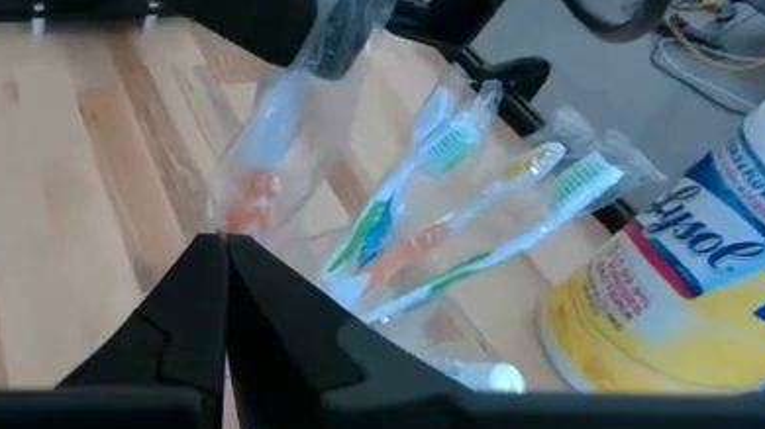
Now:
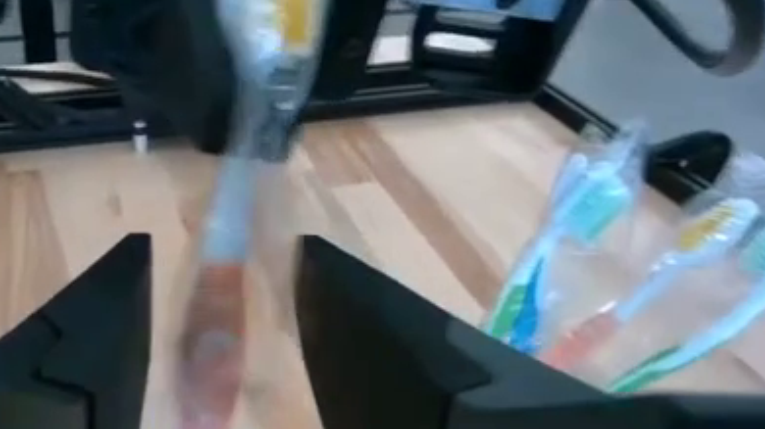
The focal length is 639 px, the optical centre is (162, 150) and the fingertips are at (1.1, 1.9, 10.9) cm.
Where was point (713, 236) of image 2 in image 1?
[529, 170]
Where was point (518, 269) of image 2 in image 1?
[382, 187]
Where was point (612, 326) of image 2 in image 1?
[445, 234]
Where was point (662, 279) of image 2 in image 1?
[487, 200]
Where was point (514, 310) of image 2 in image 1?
[374, 220]
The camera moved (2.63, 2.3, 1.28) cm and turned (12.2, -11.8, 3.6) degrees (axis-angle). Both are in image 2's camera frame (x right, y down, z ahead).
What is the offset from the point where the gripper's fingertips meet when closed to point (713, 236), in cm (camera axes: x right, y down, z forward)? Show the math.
In image 1: (529, 170)
Lens distortion: small
With the camera's turn undone = (529, 170) rotated by (-12.2, 11.8, -3.6) degrees = (751, 292)
Disparity in y = 292 - 236 = 56 px
Pixels from centre = 292 - 150 = 142 px
Depth = (focal length * move down - pixels from centre * move ahead) / disparity = (639 * 2.3 - 142 * 1.28) / 56 = (1469.7 - 181.76) / 56 = 1287.94 / 56 = 23.0 cm
Right of the camera: about 20.1 cm
Down from the camera: about 3.1 cm
Offset = (right, down, depth) - fingertips = (20.1, 3.1, 23.0) - (1.1, 1.9, 10.9) = (19.0, 1.2, 12.1) cm
Between the fingers? no
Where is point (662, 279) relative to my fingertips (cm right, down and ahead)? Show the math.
In image 1: (487, 200)
Lens distortion: small
With the camera's turn undone = (487, 200) rotated by (-12.2, 11.8, -3.6) degrees = (702, 330)
Disparity in y = 330 - 279 = 51 px
Pixels from centre = 330 - 150 = 180 px
Depth = (focal length * move down - pixels from centre * move ahead) / disparity = (639 * 2.3 - 180 * 1.28) / 51 = (1469.7 - 230.4) / 51 = 1239.3 / 51 = 24.3 cm
Right of the camera: about 19.3 cm
Down from the camera: about 4.9 cm
Offset = (right, down, depth) - fingertips = (19.3, 4.9, 24.3) - (1.1, 1.9, 10.9) = (18.2, 3.0, 13.4) cm
Between the fingers? no
